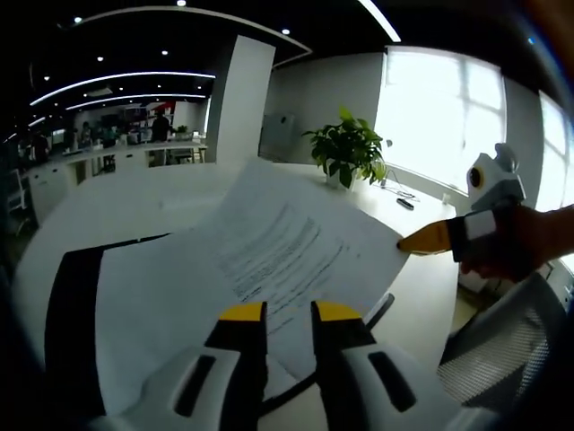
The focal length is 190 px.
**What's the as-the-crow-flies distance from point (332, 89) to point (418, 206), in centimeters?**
Around 256.1cm.

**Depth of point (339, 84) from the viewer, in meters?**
Around 2.387m.

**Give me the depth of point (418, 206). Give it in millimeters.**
Around 849mm.

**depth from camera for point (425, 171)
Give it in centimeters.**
Around 177.9cm.

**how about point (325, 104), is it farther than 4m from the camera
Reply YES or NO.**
NO.

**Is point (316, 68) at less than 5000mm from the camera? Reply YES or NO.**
YES.

